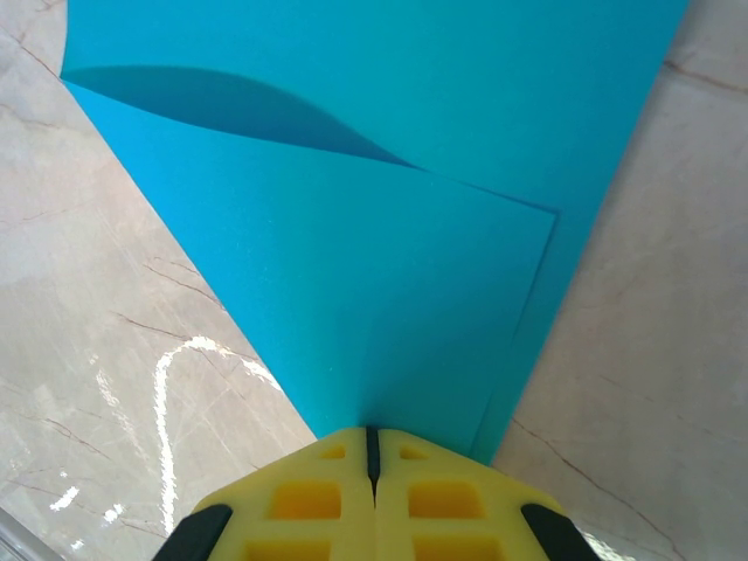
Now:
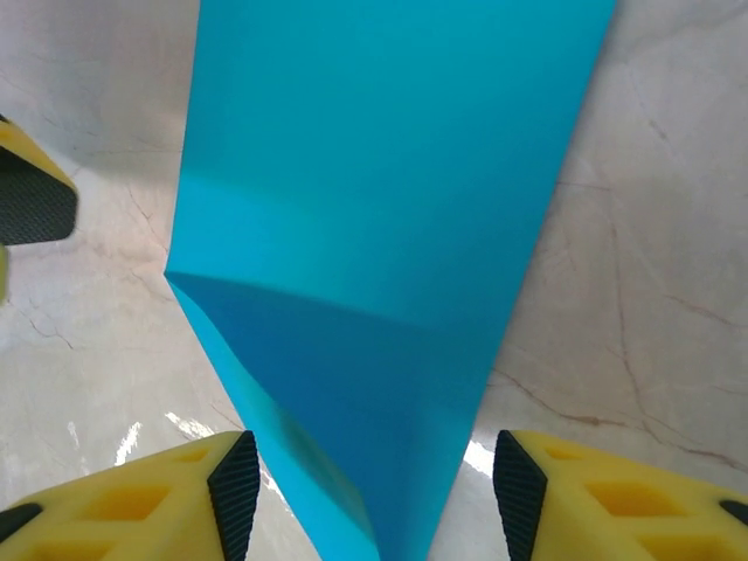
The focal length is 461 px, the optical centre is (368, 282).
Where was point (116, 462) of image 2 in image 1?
[66, 374]
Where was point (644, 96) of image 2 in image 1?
out of view
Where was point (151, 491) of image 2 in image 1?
on the gripper
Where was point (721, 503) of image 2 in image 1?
on the gripper
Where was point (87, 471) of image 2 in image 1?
[41, 393]
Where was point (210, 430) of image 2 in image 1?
[156, 303]
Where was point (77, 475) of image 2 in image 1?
[34, 399]
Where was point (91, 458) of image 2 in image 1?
[41, 376]
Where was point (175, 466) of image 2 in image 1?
on the gripper
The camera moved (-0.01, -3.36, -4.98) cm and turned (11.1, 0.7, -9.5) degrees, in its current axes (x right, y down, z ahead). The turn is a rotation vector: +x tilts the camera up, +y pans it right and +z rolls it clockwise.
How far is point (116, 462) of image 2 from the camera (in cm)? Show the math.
Match in image 1: (66, 374)
Lens distortion: small
With the camera's turn undone = (66, 374) rotated by (-11.1, -0.7, 9.5) degrees = (23, 416)
Shift in x = 23 - 116 = -93 px
Pixels from centre = 23 - 368 = -345 px
Depth = (focal length · move right - pixels from centre · move ahead) / shift = (461 · (-0.01) - (-345) · (-4.98)) / (-93) = (-4.61 - 1718.1) / (-93) = -1722.71 / (-93) = 18.5 cm
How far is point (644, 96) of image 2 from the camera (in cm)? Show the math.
Match in image 1: out of view, so can't triangulate
Depth ≈ 8.9 cm
